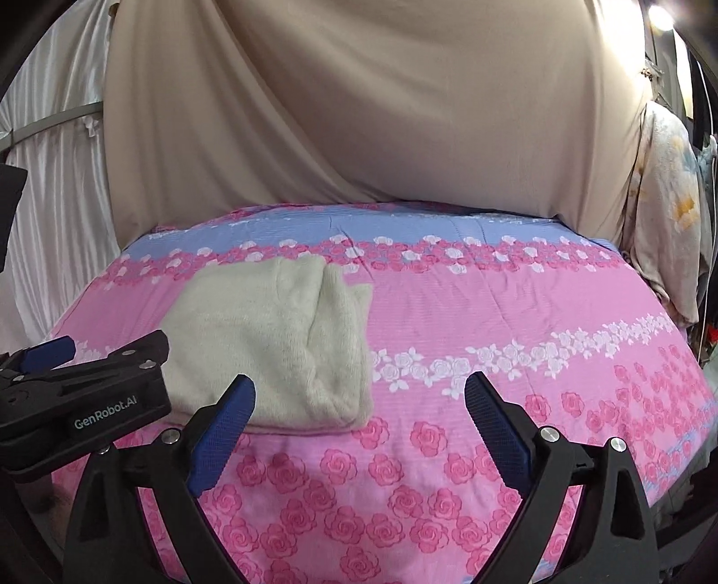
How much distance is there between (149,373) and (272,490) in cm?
18.6

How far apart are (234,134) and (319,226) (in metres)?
0.346

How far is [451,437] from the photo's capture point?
0.240 m

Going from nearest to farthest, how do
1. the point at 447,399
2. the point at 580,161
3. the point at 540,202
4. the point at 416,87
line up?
the point at 447,399 < the point at 416,87 < the point at 580,161 < the point at 540,202

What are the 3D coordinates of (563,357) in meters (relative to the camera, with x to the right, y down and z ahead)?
(0.281, 0.077, 0.306)

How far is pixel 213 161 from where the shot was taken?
59.1 centimetres

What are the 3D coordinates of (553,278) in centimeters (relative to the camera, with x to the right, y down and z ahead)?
(38.7, -4.7, 45.8)

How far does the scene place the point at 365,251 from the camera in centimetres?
51.7

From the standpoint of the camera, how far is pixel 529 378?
28.7cm

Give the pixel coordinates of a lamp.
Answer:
(663, 16)

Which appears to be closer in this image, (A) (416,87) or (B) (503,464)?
(B) (503,464)

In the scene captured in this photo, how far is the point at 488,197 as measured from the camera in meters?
0.629

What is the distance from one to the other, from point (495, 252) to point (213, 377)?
541mm

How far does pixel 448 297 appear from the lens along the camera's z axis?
16.14 inches

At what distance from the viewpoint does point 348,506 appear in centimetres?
18.8

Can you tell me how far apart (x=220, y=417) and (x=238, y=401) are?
0.68 inches

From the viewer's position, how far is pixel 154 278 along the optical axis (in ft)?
1.479

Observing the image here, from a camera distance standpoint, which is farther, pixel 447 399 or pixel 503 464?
pixel 447 399
